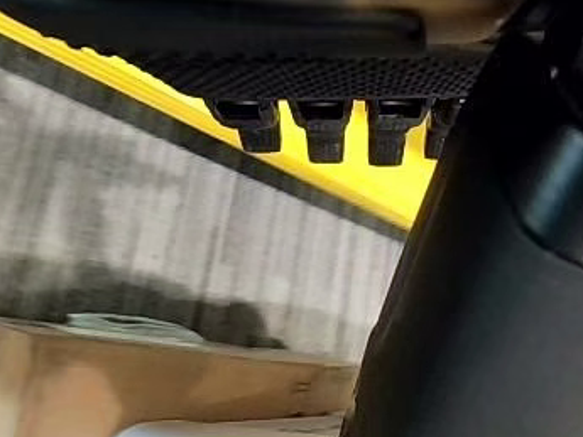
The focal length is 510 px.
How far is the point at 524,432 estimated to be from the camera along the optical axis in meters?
0.070

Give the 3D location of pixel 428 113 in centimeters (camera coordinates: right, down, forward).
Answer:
(3.5, -2.7, 12.7)

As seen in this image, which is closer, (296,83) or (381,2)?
(381,2)

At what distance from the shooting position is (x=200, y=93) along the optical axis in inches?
3.94

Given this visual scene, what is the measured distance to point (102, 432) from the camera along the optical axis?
46.5 centimetres

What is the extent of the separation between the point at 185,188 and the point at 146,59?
63.5 cm

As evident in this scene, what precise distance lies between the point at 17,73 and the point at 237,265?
1.141ft

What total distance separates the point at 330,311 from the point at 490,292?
79.7 centimetres

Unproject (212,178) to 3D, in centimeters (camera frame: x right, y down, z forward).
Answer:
(-10.7, -5.6, 73.0)

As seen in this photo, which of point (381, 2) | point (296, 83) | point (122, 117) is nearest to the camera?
point (381, 2)

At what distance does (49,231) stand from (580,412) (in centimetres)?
62.4

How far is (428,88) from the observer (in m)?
0.085

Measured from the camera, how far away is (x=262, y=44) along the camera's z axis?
0.216 feet

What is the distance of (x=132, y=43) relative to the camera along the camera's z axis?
0.069 meters

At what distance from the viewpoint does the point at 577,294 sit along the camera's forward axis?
2.27 inches

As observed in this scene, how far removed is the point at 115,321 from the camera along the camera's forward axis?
2.037ft

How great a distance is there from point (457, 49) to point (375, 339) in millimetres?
50

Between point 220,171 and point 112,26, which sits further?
point 220,171

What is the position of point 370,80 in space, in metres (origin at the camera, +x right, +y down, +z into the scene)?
(0.013, -0.023, 0.084)

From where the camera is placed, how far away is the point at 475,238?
6.3cm

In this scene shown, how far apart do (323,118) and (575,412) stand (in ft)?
0.285

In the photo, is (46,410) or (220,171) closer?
(46,410)

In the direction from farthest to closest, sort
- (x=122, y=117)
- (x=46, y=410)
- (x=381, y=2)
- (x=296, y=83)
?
(x=122, y=117) > (x=46, y=410) > (x=296, y=83) > (x=381, y=2)
